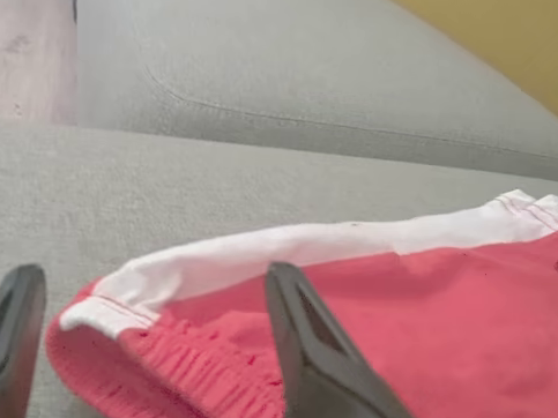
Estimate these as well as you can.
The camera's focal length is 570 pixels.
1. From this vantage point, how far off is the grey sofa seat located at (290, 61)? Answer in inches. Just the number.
24.5
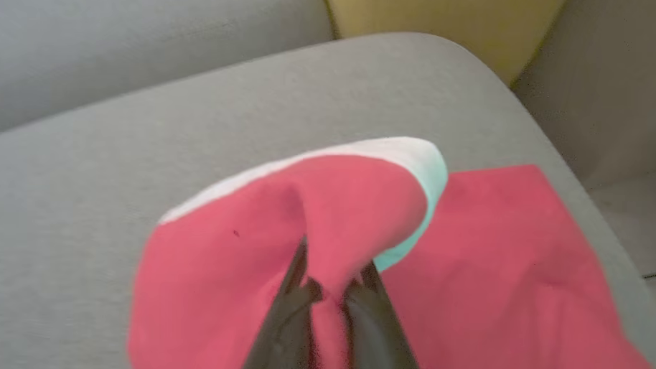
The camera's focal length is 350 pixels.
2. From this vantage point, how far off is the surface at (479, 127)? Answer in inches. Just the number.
11.3
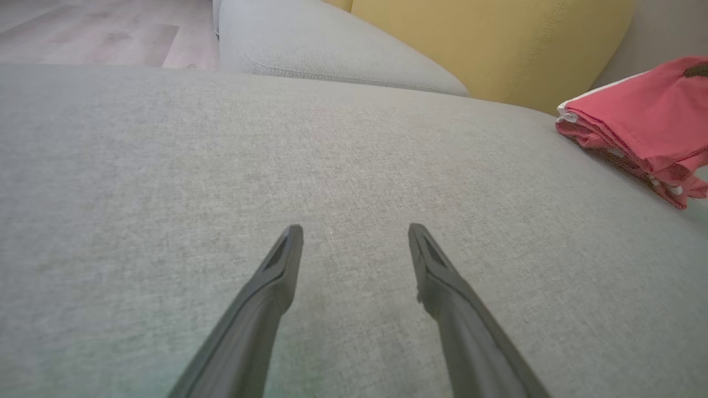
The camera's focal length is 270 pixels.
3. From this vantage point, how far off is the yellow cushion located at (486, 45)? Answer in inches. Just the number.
26.9
